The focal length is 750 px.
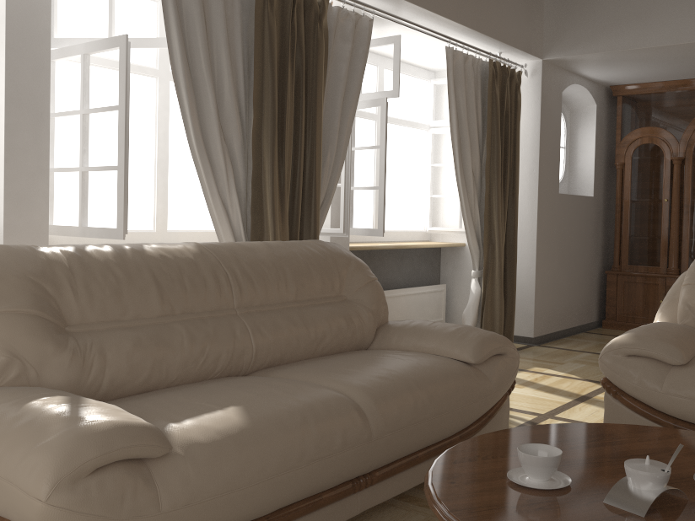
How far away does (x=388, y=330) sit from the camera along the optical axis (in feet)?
10.5

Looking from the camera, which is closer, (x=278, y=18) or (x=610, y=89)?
(x=278, y=18)

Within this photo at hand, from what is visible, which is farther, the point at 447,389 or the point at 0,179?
the point at 0,179

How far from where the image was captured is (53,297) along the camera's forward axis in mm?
2172

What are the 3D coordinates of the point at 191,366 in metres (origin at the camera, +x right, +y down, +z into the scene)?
(-0.50, 0.34, 2.42)

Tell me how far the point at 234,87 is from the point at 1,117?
104 centimetres

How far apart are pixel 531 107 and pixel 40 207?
4035mm

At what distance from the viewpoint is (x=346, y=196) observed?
464 cm

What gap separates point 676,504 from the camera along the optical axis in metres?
1.65

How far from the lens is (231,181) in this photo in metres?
3.64

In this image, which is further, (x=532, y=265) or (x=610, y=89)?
(x=610, y=89)

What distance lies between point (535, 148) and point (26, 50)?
4002mm

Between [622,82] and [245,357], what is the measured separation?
214 inches

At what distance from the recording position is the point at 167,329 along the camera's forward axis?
2.40 meters

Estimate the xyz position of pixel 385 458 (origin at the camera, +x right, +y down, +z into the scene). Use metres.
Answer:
(0.12, 0.62, 2.37)

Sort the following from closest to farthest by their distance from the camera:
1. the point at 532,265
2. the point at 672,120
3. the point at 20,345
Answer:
1. the point at 20,345
2. the point at 532,265
3. the point at 672,120

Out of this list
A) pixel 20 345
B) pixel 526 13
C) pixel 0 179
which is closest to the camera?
pixel 20 345

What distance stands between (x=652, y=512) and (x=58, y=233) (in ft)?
9.91

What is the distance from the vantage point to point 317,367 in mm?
2633

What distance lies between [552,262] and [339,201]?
228 centimetres

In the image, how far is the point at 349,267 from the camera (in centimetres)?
324

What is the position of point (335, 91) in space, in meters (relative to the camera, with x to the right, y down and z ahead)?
(-0.07, -0.96, 4.22)

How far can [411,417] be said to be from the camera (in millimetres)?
2467
